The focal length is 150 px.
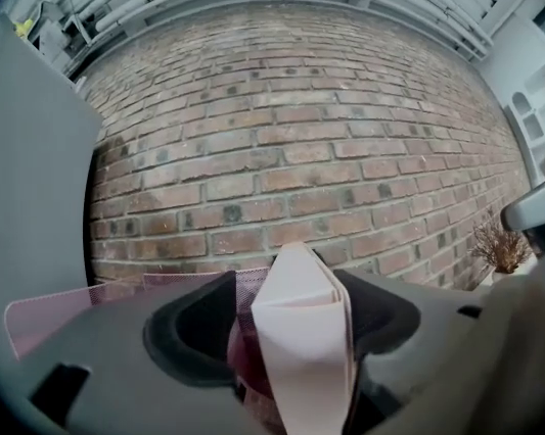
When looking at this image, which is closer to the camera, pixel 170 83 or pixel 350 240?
pixel 350 240

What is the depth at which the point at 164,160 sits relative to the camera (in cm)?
33.9

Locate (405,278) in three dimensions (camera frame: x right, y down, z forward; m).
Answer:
(0.323, 0.162, 0.298)

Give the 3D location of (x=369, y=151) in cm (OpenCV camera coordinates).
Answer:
(24.6, -16.3, 32.3)

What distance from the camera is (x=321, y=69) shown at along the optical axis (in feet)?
1.13

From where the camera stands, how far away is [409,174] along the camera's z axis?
31.6cm

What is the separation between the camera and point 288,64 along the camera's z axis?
0.35 m

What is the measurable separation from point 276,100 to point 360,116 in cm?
23.9

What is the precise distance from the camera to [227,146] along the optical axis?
335 mm

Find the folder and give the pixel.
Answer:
[308,348]

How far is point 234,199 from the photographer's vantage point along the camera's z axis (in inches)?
12.86

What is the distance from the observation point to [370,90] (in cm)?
33.5

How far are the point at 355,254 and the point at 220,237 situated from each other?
0.958 feet

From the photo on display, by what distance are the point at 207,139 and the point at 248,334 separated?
0.46m

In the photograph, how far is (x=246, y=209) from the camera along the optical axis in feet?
1.06

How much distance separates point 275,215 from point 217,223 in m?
0.12

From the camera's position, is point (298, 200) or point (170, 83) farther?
point (170, 83)
